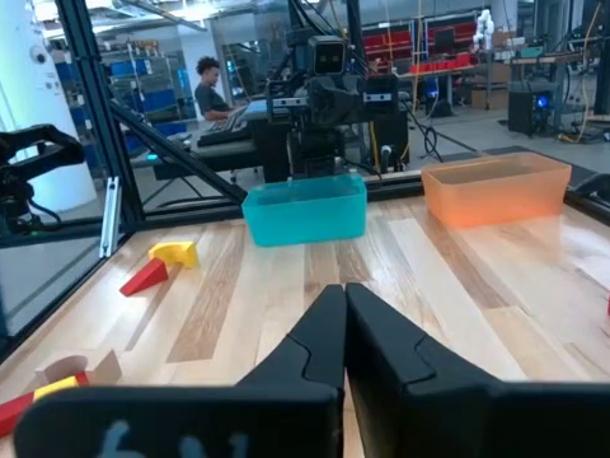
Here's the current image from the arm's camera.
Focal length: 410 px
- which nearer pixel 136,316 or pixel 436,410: pixel 436,410
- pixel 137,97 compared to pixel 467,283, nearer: pixel 467,283
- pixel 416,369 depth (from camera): 2.5 inches
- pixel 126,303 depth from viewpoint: 20.5 inches
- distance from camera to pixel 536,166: 25.9 inches
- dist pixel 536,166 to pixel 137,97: 175.7 inches
